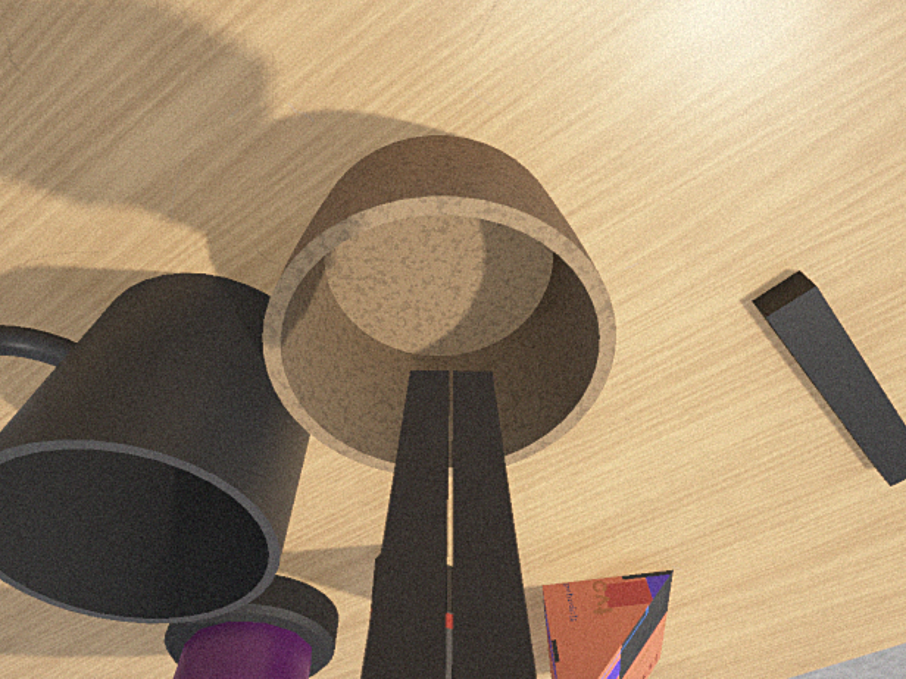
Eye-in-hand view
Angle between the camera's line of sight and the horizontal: 54 degrees
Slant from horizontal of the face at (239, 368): 90 degrees
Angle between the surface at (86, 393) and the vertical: 0 degrees
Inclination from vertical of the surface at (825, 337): 90 degrees
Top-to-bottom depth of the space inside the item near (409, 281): 5.2 centimeters
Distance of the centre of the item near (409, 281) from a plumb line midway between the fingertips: 0.7 centimeters
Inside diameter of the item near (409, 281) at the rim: 8.3 centimeters
